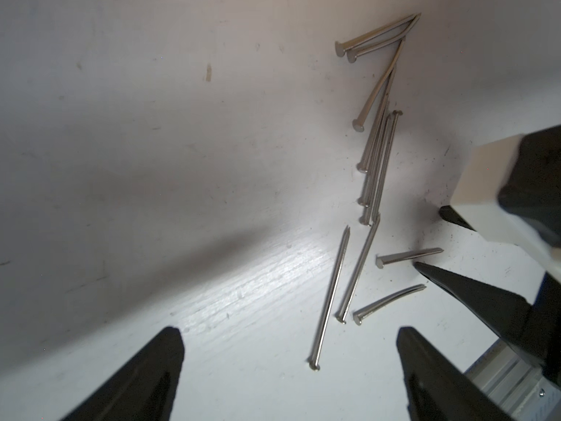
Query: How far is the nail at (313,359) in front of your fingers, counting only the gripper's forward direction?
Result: 1.5 inches
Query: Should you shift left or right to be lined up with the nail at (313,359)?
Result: right
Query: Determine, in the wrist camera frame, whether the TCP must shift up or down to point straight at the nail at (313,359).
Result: down
